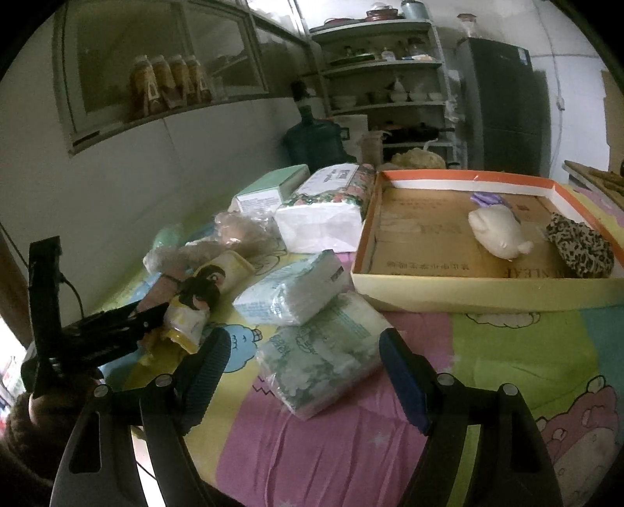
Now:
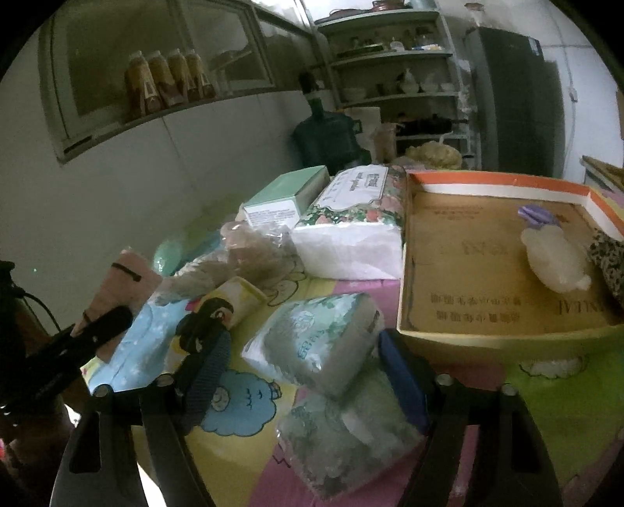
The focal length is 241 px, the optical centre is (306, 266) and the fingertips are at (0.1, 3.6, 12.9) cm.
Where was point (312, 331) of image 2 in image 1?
[286, 272]
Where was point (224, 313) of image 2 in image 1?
[217, 277]
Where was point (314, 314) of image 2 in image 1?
[289, 267]
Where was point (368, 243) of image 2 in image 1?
[335, 221]
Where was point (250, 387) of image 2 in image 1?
[236, 333]
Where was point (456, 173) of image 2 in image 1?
[422, 171]
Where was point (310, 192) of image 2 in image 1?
[292, 184]
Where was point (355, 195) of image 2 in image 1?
[327, 185]
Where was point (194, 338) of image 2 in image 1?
[192, 295]
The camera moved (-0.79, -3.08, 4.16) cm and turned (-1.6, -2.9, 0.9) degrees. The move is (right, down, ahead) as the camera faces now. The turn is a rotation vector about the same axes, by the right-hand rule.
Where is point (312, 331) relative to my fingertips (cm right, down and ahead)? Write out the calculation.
In image 1: (286, 272)
Lens distortion: small
Corrected for the turn = (286, 272) rotated by (1.6, 2.9, -0.9) degrees = (298, 265)
Disparity in y = 265 − 331 = -66 px
Pixels from centre = 265 − 266 = -1 px
Depth = (focal length × move down − pixels from centre × move ahead) / disparity = (241 × (-3.08) − (-1) × 4.16) / (-66) = (-742.28 − (-4.16)) / (-66) = -738.12 / (-66) = 11.2 cm
Right of the camera = (x − centre x) × depth / focal length = (312 − 306) × 11.2 / 241 = 0.3 cm
Down from the camera = (y − centre y) × depth / focal length = (331 − 266) × 11.2 / 241 = 3.0 cm
Offset = (right, down, depth) − fingertips = (0.3, 3.0, 11.2) − (0.1, 3.6, 12.9) = (0.2, -0.6, -1.7) cm
Between the fingers? yes
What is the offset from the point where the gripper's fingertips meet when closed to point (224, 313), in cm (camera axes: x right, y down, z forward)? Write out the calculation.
In image 1: (217, 277)
Lens distortion: small
Corrected for the turn = (217, 277) rotated by (1.6, 2.9, -0.9) degrees = (231, 271)
Disparity in y = 271 − 313 = -42 px
Pixels from centre = 271 − 266 = 5 px
Depth = (focal length × move down − pixels from centre × move ahead) / disparity = (241 × (-3.08) − 5 × 4.16) / (-42) = (-742.28 − 20.8) / (-42) = -763.08 / (-42) = 18.2 cm
Right of the camera ≈ -6.6 cm
Down from the camera ≈ 3.8 cm
Offset = (right, down, depth) − fingertips = (-6.6, 3.8, 18.2) − (0.1, 3.6, 12.9) = (-6.7, 0.2, 5.3) cm
Between the fingers? no
